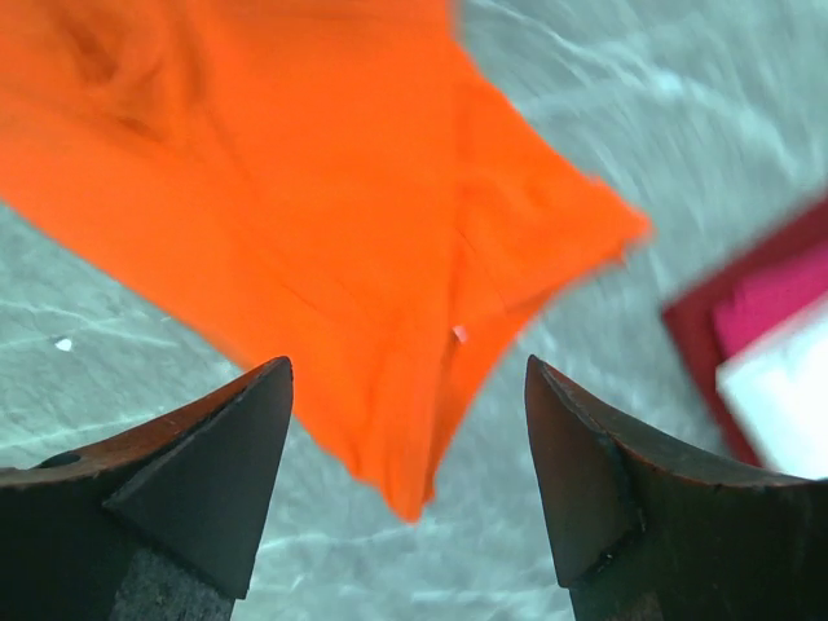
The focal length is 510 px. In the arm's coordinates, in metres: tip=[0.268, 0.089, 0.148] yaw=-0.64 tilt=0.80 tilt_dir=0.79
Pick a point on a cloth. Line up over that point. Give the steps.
Cloth: at (322, 194)
Spot straight below the gripper: (383, 323)
Error right in the image ≈ -0.031 m
Error up in the image ≈ 0.067 m
Image right, in the arm's axes = (cos(yaw), sin(yaw)) = (cos(-0.64), sin(-0.64)) = (0.802, -0.597)
Image up, in the arm's axes = (-sin(yaw), cos(yaw)) = (0.597, 0.802)
Move = error right * image right + error up * image up = -0.031 * (0.802, -0.597) + 0.067 * (0.597, 0.802) = (0.015, 0.072) m
Target = tip + move = (0.268, 0.089) + (0.015, 0.072) = (0.283, 0.161) m
Distance to move = sqrt(0.015^2 + 0.072^2) = 0.074 m
Lined up to begin with (within 0.02 m)? 0.074 >= 0.02, so no
